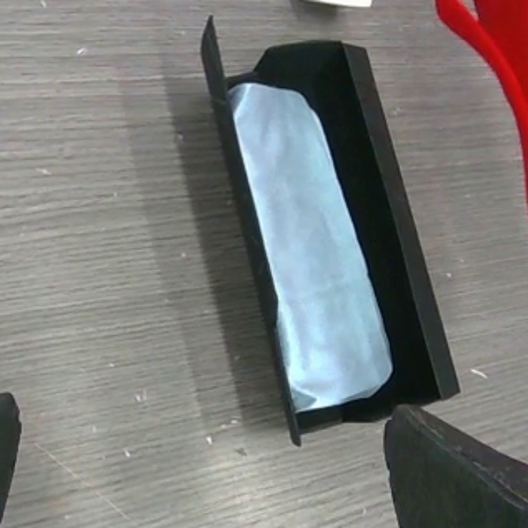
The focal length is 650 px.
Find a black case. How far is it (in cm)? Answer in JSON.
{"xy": [327, 72], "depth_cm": 29.1}
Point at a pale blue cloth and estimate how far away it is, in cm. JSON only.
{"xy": [330, 323], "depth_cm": 27.7}
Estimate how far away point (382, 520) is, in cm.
29.0
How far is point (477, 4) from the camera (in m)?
0.226
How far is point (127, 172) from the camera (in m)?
0.273
